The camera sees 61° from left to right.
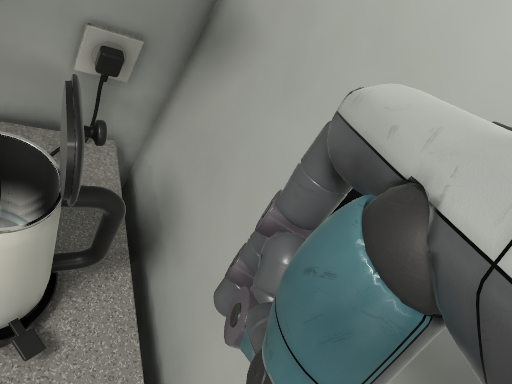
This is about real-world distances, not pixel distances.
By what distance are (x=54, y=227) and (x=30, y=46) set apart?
1.083ft

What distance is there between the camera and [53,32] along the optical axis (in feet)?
2.044

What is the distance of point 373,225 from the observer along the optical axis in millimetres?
97

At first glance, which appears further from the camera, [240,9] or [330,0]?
[240,9]

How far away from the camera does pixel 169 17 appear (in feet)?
2.138

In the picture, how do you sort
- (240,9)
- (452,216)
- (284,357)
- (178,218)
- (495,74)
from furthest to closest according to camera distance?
(178,218)
(240,9)
(495,74)
(284,357)
(452,216)

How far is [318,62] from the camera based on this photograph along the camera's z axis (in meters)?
0.439

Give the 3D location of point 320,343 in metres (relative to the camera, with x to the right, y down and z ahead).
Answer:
(0.015, 0.035, 0.102)

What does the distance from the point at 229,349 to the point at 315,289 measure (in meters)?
0.452

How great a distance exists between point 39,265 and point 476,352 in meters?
0.471

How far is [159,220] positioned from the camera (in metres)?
0.748

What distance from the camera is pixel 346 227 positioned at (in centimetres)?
10.0

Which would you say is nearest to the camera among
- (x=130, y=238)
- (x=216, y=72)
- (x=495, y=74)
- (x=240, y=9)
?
(x=495, y=74)

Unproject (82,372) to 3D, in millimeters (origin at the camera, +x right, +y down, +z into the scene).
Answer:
(-214, 223, 541)

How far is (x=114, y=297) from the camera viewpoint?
62.0cm

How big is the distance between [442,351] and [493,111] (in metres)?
0.164

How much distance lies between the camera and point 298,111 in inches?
18.03

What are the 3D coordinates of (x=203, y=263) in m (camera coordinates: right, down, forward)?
(-0.072, 0.098, 0.598)

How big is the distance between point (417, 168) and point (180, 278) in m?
0.591

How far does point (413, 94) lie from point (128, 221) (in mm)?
821

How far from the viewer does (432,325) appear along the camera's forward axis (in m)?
0.095

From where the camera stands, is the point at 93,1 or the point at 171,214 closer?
the point at 93,1

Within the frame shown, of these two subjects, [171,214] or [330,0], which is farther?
[171,214]
